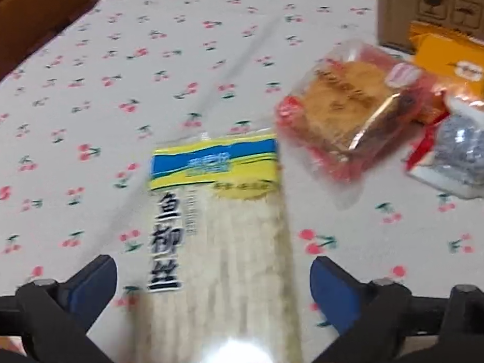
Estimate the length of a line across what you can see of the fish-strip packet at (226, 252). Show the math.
True size: about 6.6 cm
Endpoints: (149, 260), (289, 246)
Apparent size = sqrt((289 - 149)^2 + (260 - 246)^2) = 141 px
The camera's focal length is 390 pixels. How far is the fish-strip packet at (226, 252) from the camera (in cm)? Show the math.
Depth = focal length * true size / apparent size = 390 * 6.6 / 141 = 18.3 cm
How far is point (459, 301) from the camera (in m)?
0.080
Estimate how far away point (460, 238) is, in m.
0.154
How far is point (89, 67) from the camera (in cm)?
30.2
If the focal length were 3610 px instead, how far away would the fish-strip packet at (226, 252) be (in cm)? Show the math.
Depth = focal length * true size / apparent size = 3610 * 6.6 / 141 = 169.0 cm
